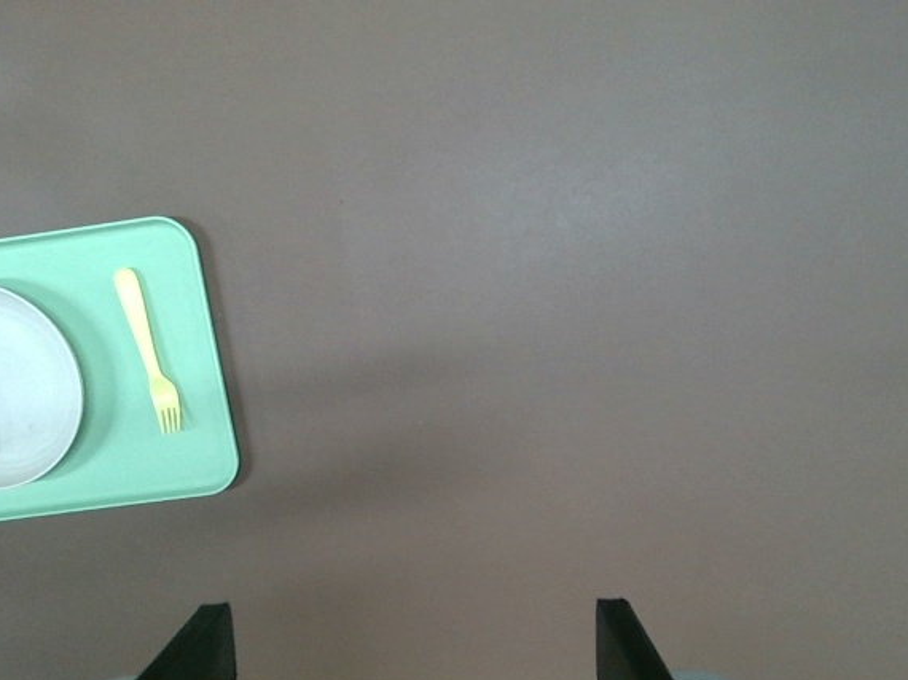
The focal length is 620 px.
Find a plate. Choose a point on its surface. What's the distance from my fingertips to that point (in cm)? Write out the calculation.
Where the fingertips would meet: pixel (415, 609), depth ≈ 16.4 cm
Plate: pixel (15, 400), depth ≈ 58.9 cm
Forward = object depth - fingertip depth = 58.9 - 16.4 = 42.5 cm
Right of the fingertips ≈ -41.5 cm
Down from the fingertips ≈ -4.5 cm
Total distance = √(forward² + right² + down²) = √(42.5² + (-41.5)² + (-4.5)²) = 59.6 cm
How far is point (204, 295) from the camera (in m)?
0.570
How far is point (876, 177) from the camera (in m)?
0.542
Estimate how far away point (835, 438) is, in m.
0.582
